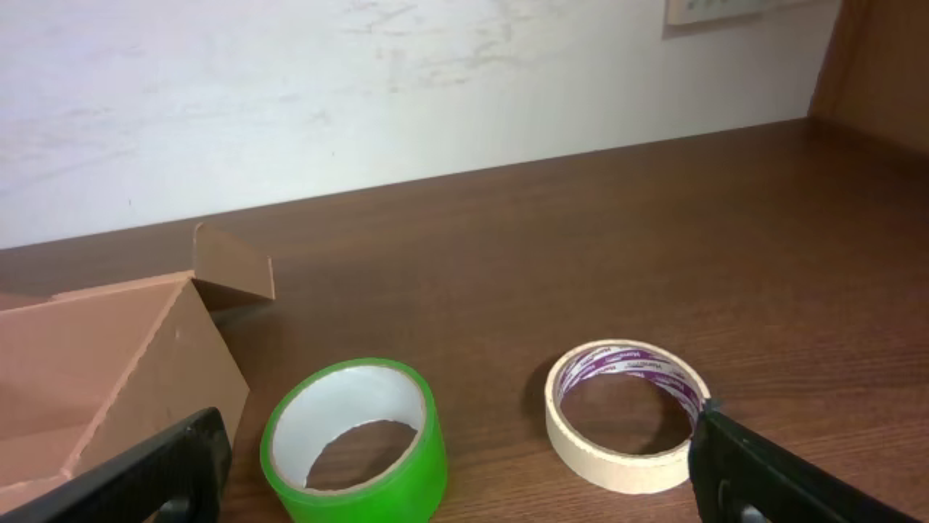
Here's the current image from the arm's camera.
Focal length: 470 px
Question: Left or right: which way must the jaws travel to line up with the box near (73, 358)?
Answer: left

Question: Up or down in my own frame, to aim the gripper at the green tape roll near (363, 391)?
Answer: down

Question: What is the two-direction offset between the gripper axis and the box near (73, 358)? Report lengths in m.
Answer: left by 0.25, then down by 0.11

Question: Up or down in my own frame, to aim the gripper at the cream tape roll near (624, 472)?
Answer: down

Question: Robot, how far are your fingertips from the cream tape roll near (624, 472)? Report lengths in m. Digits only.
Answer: 0.17

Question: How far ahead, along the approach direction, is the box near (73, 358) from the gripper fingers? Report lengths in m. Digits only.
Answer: 0.17

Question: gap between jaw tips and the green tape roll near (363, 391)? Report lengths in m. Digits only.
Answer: 0.20

